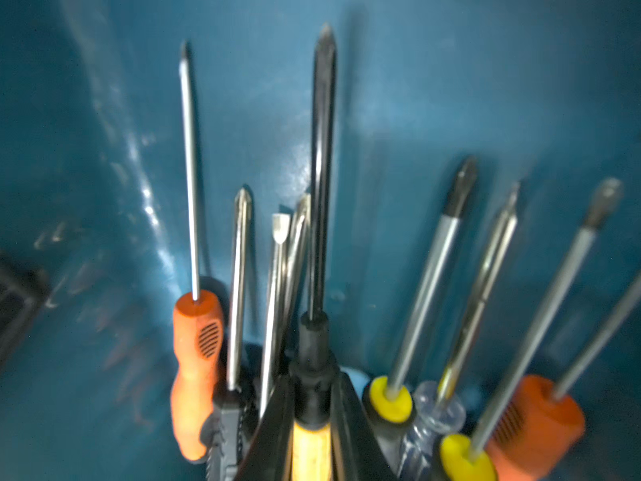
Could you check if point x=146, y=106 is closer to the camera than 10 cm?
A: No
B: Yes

B: Yes

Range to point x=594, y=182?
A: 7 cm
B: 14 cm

A: 7 cm

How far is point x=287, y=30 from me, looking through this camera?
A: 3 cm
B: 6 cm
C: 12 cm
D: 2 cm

B: 6 cm

